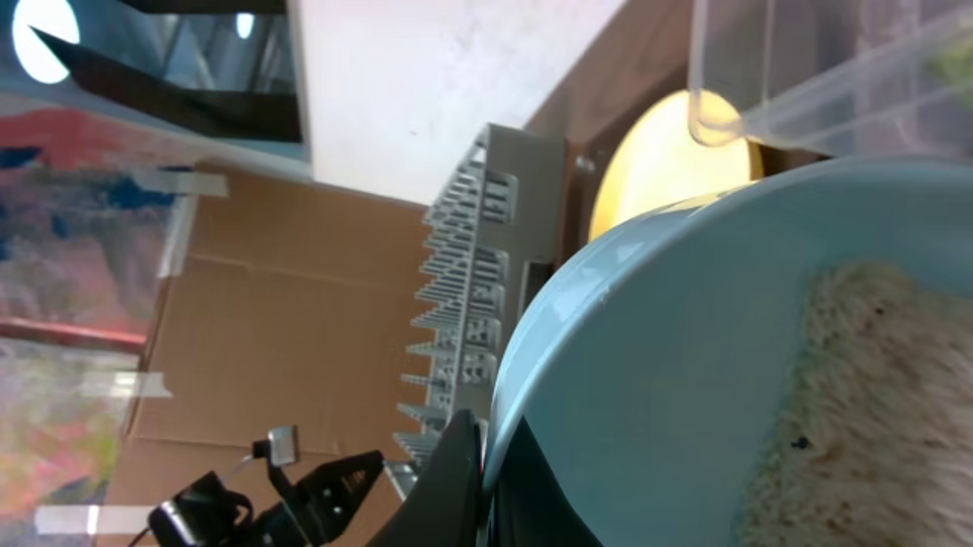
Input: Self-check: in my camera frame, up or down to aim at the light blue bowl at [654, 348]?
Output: up
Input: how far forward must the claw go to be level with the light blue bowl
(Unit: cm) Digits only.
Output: 1.9
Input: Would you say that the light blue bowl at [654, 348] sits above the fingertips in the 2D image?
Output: yes
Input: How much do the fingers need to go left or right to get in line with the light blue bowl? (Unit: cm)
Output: 3.8 right
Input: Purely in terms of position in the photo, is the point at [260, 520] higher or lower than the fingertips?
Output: lower
